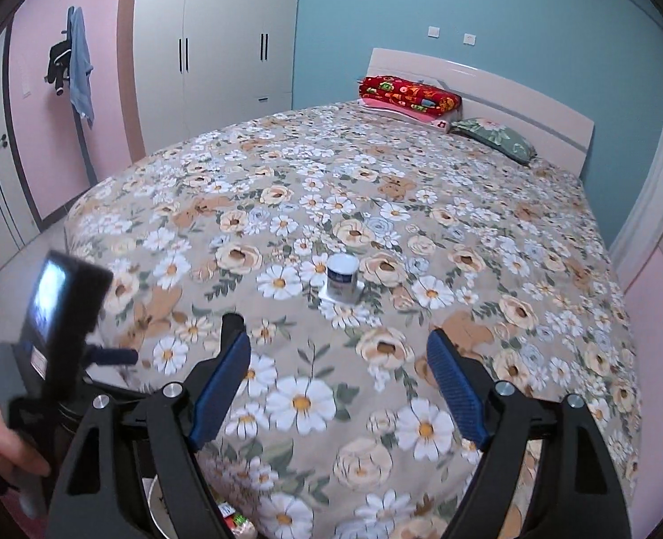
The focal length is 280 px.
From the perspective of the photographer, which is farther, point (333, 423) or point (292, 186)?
point (292, 186)

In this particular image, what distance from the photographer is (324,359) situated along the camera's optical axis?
35.4 centimetres

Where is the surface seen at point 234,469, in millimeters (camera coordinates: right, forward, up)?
(-117, 246, -237)

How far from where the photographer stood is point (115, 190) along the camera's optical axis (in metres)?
0.689

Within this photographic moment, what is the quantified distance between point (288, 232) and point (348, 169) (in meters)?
0.389

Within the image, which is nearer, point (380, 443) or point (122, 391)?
point (122, 391)

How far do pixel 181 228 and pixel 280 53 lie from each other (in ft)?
8.026

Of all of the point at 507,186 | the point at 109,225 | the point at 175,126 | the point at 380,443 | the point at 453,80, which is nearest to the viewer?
the point at 380,443

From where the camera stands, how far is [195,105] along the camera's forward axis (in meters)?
1.690

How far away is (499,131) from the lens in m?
1.265

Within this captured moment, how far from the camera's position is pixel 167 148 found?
93.7 cm

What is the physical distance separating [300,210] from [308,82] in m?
2.361

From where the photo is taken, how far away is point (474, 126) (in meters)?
1.338

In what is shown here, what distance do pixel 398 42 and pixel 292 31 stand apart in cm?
111.6

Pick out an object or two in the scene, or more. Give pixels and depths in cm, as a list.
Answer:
- jar [342,277]: 40.4 cm
- white headboard [519,92]: 123.7 cm
- cover [429,222]: 62.5 cm

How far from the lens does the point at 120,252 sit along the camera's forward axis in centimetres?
46.4

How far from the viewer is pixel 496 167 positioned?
3.508ft

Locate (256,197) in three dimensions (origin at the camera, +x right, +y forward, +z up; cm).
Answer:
(-18.8, 65.0, 18.0)
